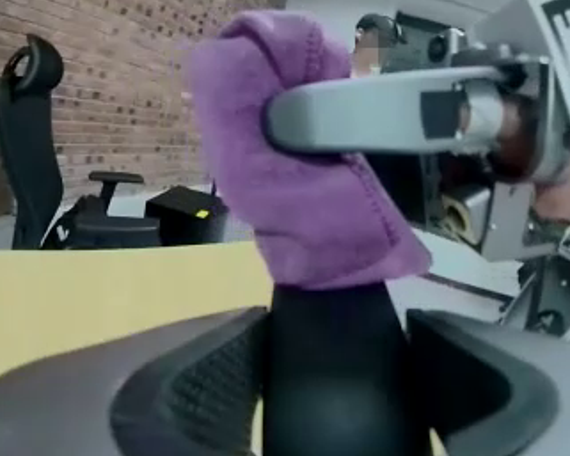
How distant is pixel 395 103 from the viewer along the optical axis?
8.4 centimetres

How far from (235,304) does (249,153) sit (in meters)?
0.409

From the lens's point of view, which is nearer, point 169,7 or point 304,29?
point 304,29

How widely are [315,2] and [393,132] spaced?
9.623ft

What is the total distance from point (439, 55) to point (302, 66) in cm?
9.7

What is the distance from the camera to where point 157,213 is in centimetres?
140.3

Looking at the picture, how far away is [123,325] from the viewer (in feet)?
1.186

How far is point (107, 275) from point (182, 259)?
154 millimetres

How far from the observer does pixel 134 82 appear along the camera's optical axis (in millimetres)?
1323

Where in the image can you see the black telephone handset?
(341, 446)

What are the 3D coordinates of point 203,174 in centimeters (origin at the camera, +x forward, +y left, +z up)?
(233.2, 73.1, 45.5)

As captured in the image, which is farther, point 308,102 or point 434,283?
point 434,283

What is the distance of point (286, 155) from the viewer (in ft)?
0.347

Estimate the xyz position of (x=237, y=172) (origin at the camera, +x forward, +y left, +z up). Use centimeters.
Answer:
(11.1, 2.0, 2.3)

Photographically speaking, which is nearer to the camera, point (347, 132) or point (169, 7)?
point (347, 132)

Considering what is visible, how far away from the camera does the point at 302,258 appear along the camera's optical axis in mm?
121

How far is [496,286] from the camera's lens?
7.026ft

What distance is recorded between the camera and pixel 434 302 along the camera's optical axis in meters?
2.077
